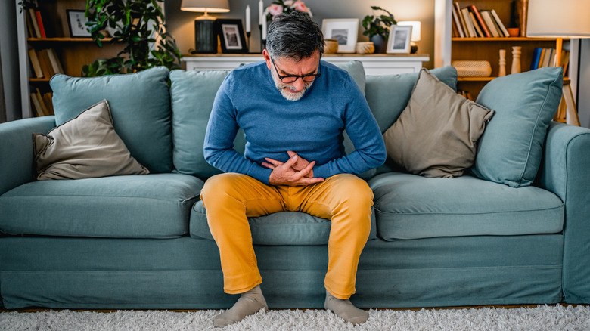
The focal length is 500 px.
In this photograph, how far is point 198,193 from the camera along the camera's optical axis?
191 cm

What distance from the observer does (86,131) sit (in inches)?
82.0

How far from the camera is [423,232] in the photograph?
5.62 feet

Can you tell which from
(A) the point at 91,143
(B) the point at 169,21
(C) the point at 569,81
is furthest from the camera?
(B) the point at 169,21

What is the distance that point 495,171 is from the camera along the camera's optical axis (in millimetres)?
1907

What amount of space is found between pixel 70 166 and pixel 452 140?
1.53 metres

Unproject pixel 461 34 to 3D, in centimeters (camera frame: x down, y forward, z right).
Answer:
(-112, 432, 143)

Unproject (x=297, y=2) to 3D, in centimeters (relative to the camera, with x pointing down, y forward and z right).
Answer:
(-136, 422, 2)

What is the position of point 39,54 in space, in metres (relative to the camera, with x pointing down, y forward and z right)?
(-0.91, 4.15, -2.10)

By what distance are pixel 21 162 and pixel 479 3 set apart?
3.93 metres

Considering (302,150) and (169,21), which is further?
(169,21)

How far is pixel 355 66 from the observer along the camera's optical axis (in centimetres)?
223

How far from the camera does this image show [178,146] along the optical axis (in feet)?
7.27

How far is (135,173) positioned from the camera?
2.14 m

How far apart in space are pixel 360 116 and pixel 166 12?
3.44 metres

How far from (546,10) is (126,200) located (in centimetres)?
273

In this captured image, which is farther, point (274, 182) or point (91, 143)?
point (91, 143)

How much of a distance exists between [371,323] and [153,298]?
76 centimetres

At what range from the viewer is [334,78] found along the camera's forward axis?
175 centimetres

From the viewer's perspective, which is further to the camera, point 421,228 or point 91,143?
point 91,143

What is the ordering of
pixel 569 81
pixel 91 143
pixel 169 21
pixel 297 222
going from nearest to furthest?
pixel 297 222
pixel 91 143
pixel 569 81
pixel 169 21

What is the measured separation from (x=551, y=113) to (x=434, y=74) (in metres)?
0.58

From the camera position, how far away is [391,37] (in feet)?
14.1
